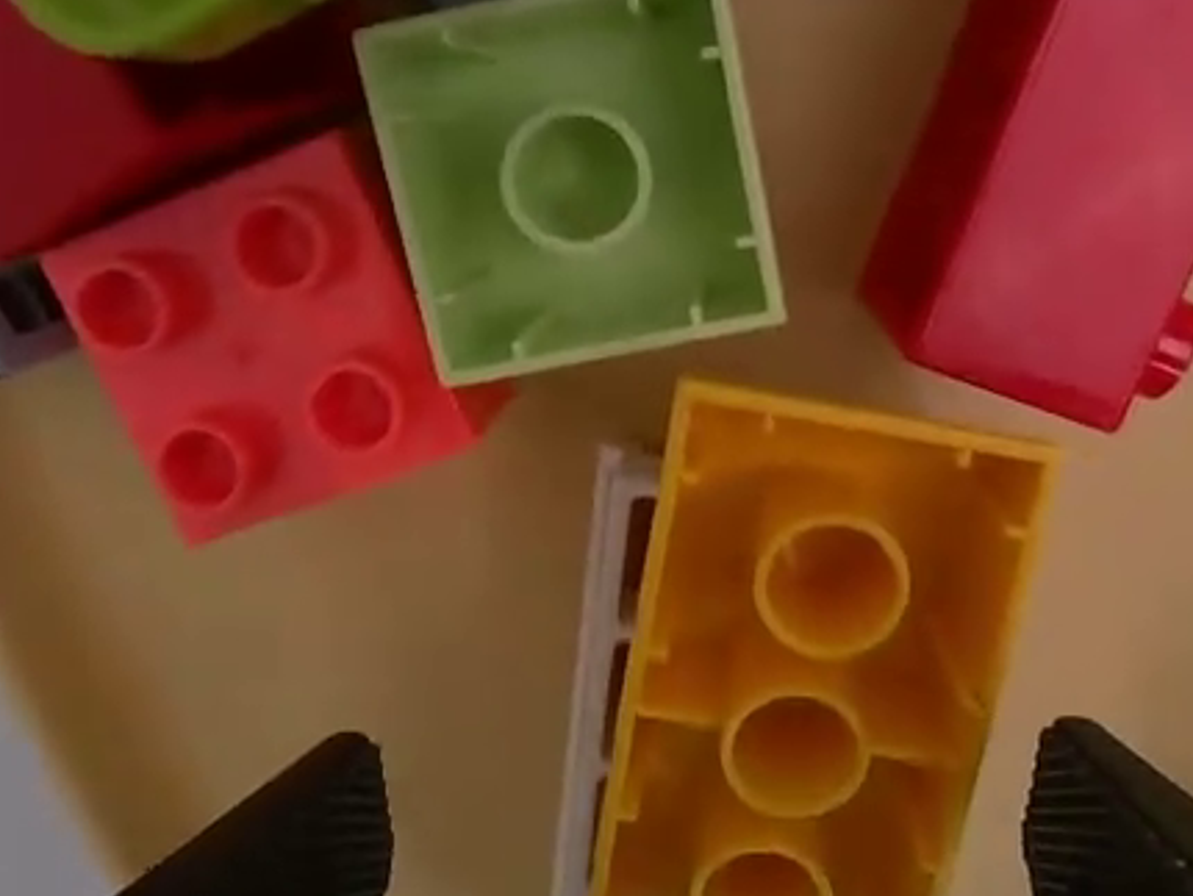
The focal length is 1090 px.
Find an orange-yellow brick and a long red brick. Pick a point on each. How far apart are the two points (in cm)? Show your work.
Orange-yellow brick: pixel (794, 758), depth ~ 10.1 cm
Long red brick: pixel (1127, 51), depth ~ 8.5 cm
Gap across the image ~ 6.6 cm
Depth gap = 10.1 - 8.5 = 1.6 cm
Distance = sqrt(gap across the image**2 + depth gap**2) = sqrt(6.6**2 + 1.6**2) = 6.8 cm
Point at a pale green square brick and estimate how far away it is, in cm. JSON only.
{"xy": [575, 170], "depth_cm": 10.0}
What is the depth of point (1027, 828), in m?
0.097
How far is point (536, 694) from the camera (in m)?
0.135
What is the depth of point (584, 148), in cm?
10.0
